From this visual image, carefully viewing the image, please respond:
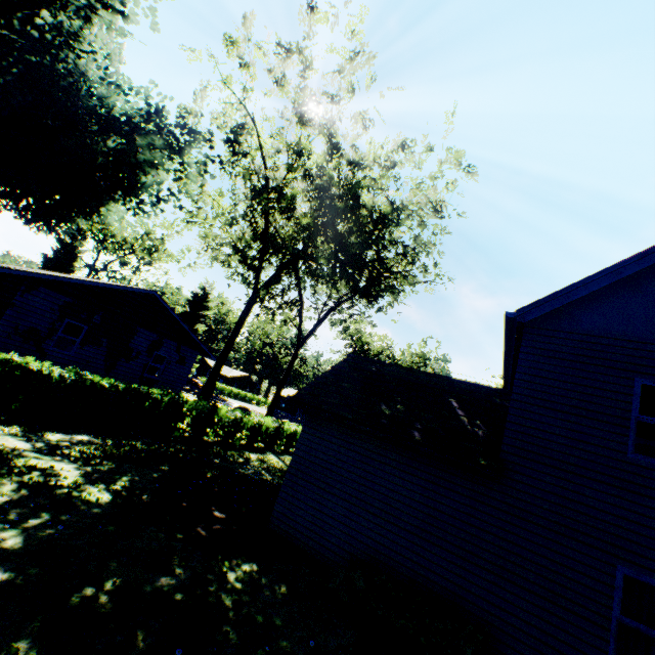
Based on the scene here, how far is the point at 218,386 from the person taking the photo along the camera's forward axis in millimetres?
70375

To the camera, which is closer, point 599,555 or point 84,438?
point 599,555

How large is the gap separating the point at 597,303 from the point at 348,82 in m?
18.2

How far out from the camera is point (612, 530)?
6.03 m

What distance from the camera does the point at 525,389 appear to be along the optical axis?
7.47 meters

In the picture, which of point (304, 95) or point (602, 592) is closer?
point (602, 592)

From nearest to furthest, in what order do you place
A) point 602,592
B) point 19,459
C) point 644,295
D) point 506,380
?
point 602,592
point 644,295
point 19,459
point 506,380

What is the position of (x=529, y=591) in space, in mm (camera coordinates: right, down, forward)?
(3826, 4988, 6199)

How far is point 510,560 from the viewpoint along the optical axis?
648 cm

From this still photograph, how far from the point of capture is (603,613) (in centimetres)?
570

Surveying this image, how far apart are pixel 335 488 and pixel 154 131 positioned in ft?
64.9

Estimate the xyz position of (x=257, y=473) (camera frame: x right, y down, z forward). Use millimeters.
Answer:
(-3109, 6467, 14523)

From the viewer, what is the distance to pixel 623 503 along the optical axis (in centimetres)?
610

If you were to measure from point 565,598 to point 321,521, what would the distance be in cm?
505

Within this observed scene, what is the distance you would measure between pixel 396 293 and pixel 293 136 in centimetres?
1362

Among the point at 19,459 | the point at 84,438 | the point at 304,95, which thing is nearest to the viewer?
the point at 19,459

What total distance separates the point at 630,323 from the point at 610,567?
15.7ft

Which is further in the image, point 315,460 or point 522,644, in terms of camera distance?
point 315,460

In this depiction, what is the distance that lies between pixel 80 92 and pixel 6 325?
12357mm

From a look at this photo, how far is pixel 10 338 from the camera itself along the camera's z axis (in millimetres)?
14297

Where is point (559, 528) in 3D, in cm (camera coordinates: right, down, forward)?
(449, 390, 635)

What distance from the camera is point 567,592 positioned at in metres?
5.98

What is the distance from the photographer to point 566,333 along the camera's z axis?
7.54m
